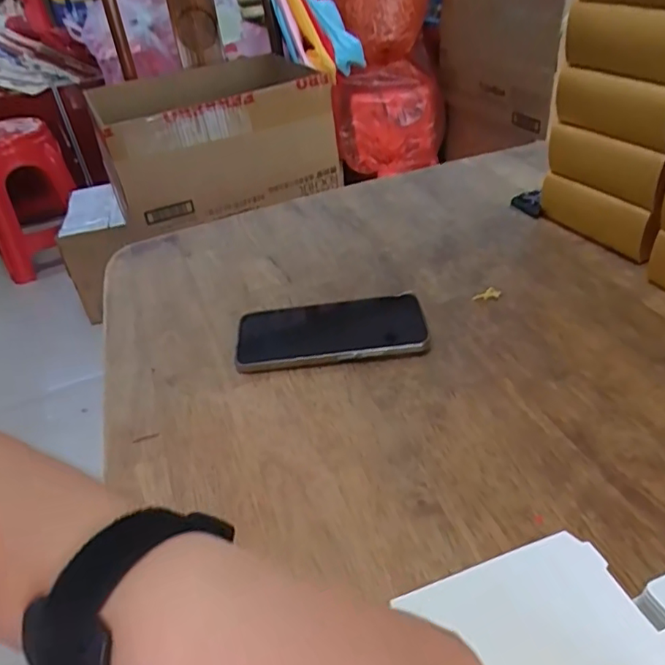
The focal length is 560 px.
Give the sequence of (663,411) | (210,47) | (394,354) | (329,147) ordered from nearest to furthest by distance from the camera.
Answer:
(663,411)
(394,354)
(329,147)
(210,47)

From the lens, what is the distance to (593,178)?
0.590m

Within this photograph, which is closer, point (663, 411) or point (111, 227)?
point (663, 411)

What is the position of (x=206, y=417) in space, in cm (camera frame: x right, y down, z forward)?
(-9.6, 6.5, 43.1)

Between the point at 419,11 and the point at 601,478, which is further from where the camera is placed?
the point at 419,11

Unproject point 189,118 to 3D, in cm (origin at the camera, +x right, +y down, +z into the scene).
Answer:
(-27.0, -40.5, 106.6)

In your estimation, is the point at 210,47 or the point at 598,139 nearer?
the point at 598,139

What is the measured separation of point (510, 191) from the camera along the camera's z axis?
69.5 centimetres

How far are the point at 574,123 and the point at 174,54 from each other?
1269mm

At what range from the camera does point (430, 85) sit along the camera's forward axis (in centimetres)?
158.1

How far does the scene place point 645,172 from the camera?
570 millimetres

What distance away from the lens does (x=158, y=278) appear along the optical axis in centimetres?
60.6

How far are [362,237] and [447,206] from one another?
117 mm

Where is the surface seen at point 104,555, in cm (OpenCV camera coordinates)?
(-7.5, 7.4, 18.6)

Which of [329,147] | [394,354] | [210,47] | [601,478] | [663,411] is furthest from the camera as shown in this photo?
[210,47]

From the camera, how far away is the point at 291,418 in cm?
41.9

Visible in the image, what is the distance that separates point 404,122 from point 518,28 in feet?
1.204

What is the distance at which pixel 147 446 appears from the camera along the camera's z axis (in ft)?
1.320

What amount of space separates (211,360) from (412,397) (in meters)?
0.174

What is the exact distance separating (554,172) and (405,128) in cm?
112.0

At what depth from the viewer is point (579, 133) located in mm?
565

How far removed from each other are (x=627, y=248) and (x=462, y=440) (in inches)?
13.21

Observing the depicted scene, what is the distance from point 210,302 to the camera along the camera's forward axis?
56.4 cm
